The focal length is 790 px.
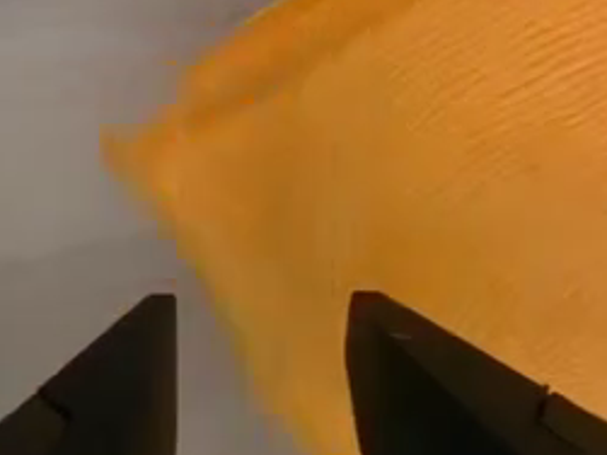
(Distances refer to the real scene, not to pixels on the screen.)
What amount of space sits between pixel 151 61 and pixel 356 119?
0.038m

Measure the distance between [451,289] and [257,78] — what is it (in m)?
0.054

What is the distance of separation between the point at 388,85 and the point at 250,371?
6.1 centimetres

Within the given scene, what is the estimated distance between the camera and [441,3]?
0.453 ft

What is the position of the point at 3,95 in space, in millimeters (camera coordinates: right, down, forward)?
(-54, -24, 135)

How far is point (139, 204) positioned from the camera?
0.471 feet

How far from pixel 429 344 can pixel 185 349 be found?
0.076 m

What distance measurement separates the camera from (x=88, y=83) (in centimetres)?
13.6

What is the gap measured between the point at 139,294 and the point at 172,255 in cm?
1.0

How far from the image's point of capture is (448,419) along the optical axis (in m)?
0.077

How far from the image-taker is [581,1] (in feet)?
0.458

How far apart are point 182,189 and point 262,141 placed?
1.7 cm

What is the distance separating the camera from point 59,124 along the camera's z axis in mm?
138

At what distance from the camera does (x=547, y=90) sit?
14.4 cm

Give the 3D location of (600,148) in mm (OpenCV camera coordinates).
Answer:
(52, -14, 149)

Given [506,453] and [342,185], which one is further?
[342,185]

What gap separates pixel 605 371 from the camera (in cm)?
16.3

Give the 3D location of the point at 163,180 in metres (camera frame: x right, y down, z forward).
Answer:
(-0.026, -0.009, 0.143)

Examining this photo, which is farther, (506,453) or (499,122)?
(499,122)

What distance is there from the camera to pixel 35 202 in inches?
5.58

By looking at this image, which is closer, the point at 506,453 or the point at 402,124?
the point at 506,453

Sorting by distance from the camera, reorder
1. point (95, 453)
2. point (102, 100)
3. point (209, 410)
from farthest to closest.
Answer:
point (209, 410) > point (102, 100) > point (95, 453)

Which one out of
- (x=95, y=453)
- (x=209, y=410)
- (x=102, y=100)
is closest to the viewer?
(x=95, y=453)
